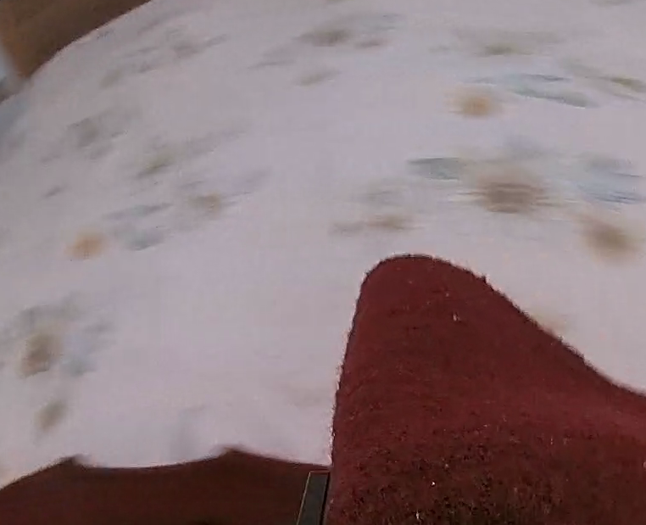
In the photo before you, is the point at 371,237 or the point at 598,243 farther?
the point at 371,237

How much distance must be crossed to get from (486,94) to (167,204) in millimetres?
452

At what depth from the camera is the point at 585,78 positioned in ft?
1.994

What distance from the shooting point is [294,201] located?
598mm

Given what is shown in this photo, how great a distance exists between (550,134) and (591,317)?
0.265 metres

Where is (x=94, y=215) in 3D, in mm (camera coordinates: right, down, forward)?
(-367, -86, 789)

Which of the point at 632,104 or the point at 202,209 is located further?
the point at 202,209

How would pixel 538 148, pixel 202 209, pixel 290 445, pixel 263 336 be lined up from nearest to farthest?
pixel 290 445 → pixel 263 336 → pixel 538 148 → pixel 202 209

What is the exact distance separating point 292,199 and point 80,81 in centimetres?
100.2

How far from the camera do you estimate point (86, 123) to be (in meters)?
1.107

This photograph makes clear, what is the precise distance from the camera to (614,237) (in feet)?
1.317

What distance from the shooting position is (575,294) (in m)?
0.376

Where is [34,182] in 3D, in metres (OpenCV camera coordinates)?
(-0.656, -0.203, 1.059)

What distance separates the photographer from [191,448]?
40.3 centimetres

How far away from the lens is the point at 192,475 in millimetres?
374

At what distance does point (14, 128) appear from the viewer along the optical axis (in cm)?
133.5

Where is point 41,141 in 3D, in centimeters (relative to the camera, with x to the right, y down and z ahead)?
(-72.1, -33.4, 118.4)

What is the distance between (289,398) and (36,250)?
62.3cm

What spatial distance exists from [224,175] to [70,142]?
609mm

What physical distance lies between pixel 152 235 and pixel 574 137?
0.528 m

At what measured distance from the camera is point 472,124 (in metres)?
0.596

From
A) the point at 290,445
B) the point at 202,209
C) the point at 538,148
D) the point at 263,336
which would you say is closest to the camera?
the point at 290,445
